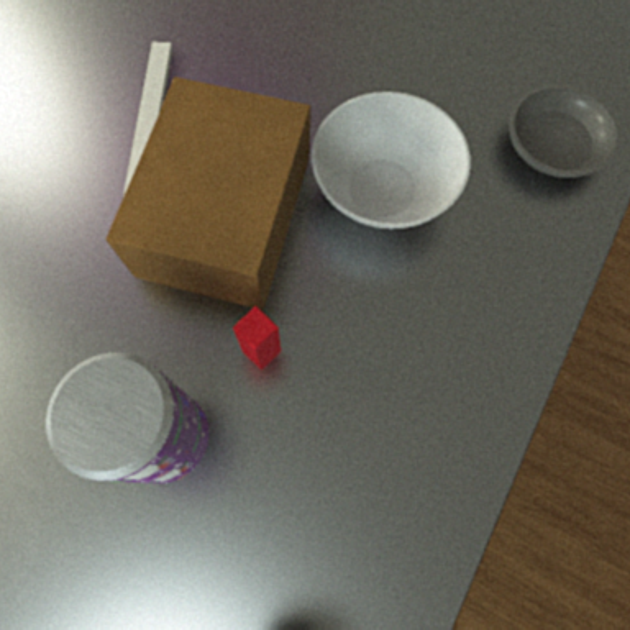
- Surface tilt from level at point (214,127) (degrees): 0
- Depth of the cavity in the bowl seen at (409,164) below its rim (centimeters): 4
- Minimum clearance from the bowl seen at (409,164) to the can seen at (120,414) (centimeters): 17
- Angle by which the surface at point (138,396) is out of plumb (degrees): 90
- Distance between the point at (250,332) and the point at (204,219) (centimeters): 9
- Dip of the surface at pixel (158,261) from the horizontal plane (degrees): 90
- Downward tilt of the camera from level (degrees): 71
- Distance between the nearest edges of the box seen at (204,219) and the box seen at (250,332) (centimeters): 2
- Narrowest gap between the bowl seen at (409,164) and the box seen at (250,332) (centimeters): 10
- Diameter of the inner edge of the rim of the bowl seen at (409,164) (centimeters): 12
